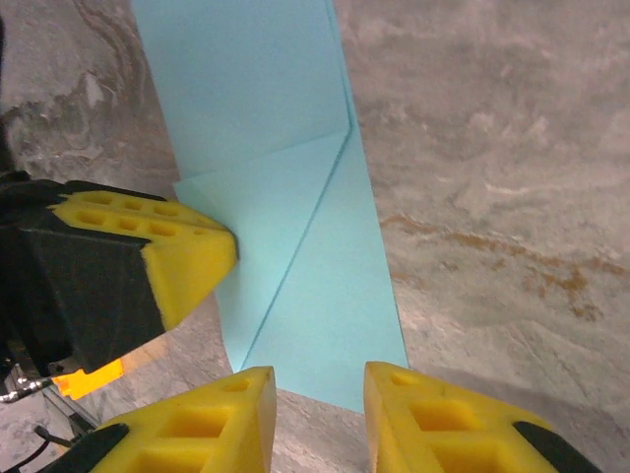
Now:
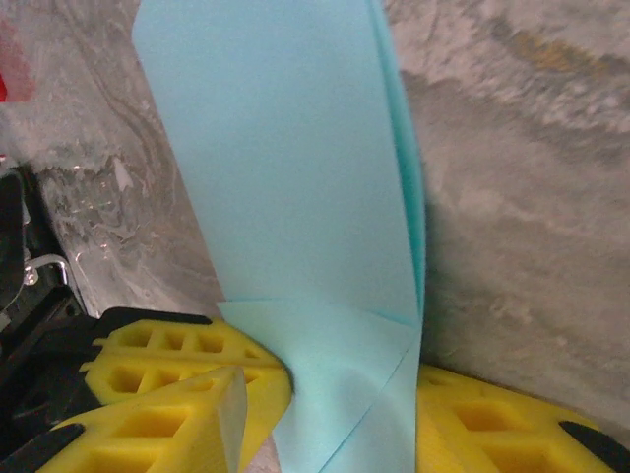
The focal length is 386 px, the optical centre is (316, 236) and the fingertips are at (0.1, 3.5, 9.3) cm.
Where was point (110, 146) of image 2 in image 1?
[83, 63]
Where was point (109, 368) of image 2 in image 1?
[75, 210]
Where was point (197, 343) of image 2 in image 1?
[153, 209]
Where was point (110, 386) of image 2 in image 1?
[78, 220]
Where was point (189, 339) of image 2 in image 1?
[146, 207]
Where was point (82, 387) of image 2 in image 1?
[50, 216]
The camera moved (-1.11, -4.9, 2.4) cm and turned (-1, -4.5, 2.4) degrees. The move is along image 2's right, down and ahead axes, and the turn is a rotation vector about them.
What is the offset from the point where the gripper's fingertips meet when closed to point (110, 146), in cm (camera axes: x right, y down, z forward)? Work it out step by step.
In image 1: (83, 63)
Lens distortion: small
Corrected for the turn = (83, 63) rotated by (1, 4.5, -2.4) degrees = (114, 72)
Shift in y = 72 - 146 = -74 px
Pixels from centre = 72 - 236 = -164 px
Depth = (focal length * move down - pixels from centre * move ahead) / shift = (386 * (-4.9) - (-164) * 2.4) / (-74) = (-1891.4 - (-393.6)) / (-74) = -1497.8 / (-74) = 20.2 cm
Right of the camera = (x - centre x) * depth / focal length = (110 - 316) * 20.2 / 386 = -10.8 cm
Down from the camera = (y - centre y) * depth / focal length = (146 - 236) * 20.2 / 386 = -4.7 cm
Offset = (right, down, depth) - fingertips = (-10.8, -4.7, 20.2) - (0.1, 3.5, 9.3) = (-10.9, -8.2, 10.9) cm
If I closed now, would that point be between the fingertips? no
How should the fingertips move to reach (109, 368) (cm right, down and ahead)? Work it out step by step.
In image 1: (75, 210)
Lens distortion: small
Corrected for the turn = (75, 210) rotated by (1, 4.5, -2.4) degrees = (114, 214)
Shift in y = 214 - 368 = -154 px
Pixels from centre = 214 - 236 = -22 px
Depth = (focal length * move down - pixels from centre * move ahead) / shift = (386 * (-4.9) - (-22) * 2.4) / (-154) = (-1891.4 - (-52.8)) / (-154) = -1838.6 / (-154) = 11.9 cm
Right of the camera = (x - centre x) * depth / focal length = (109 - 316) * 11.9 / 386 = -6.4 cm
Down from the camera = (y - centre y) * depth / focal length = (368 - 236) * 11.9 / 386 = 4.1 cm
Offset = (right, down, depth) - fingertips = (-6.4, 4.1, 11.9) - (0.1, 3.5, 9.3) = (-6.5, 0.6, 2.6) cm
If I closed now, would that point be between the fingertips? no
